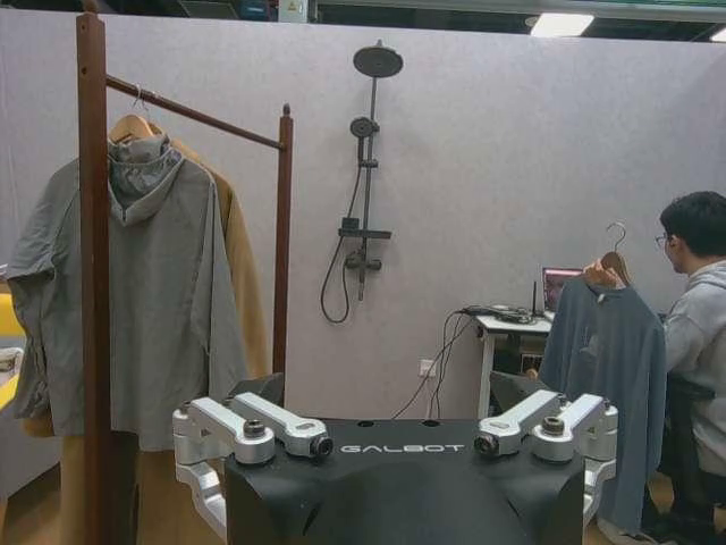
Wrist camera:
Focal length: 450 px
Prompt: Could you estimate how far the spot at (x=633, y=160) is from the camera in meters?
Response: 2.36

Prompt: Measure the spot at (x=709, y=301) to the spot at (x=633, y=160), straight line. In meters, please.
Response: 1.34

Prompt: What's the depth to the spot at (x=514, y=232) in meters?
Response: 2.41

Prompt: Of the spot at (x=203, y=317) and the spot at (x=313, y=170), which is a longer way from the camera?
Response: spot at (x=313, y=170)

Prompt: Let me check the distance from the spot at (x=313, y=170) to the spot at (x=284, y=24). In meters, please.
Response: 0.76

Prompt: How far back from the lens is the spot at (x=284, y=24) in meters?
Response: 2.31

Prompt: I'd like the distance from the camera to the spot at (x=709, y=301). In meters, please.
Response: 1.29

